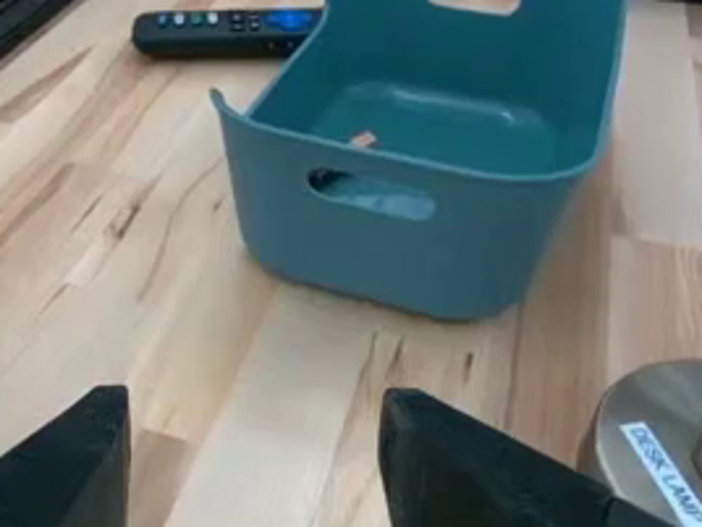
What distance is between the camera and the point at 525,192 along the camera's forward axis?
298 mm

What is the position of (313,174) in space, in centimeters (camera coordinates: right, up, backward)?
(-1.5, 3.3, -32.2)

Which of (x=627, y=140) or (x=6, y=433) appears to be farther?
(x=627, y=140)

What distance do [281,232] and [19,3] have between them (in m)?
0.32

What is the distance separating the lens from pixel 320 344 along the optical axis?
13.29 inches

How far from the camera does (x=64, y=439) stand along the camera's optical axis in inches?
3.29

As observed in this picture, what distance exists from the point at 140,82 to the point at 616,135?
26.5cm

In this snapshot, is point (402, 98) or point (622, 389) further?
point (402, 98)

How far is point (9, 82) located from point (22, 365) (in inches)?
9.38

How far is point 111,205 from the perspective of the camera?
39.5cm

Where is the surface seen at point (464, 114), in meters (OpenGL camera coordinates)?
(0.058, 0.080, -0.480)

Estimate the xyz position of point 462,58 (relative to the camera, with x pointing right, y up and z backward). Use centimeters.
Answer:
(5.6, 10.9, -47.5)

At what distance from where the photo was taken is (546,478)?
82mm

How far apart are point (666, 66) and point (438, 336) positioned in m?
0.29

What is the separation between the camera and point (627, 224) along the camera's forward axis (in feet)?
1.38

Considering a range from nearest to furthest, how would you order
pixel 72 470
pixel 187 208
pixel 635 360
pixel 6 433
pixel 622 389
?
pixel 72 470 < pixel 6 433 < pixel 622 389 < pixel 635 360 < pixel 187 208

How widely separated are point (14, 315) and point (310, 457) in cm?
13.6

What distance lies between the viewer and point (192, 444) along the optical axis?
11.48 inches

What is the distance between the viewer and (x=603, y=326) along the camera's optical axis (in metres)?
0.36

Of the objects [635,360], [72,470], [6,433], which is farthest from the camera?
[635,360]

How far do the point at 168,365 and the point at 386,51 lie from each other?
23.9cm

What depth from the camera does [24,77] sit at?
48.5 cm

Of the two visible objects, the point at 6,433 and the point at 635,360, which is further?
the point at 635,360
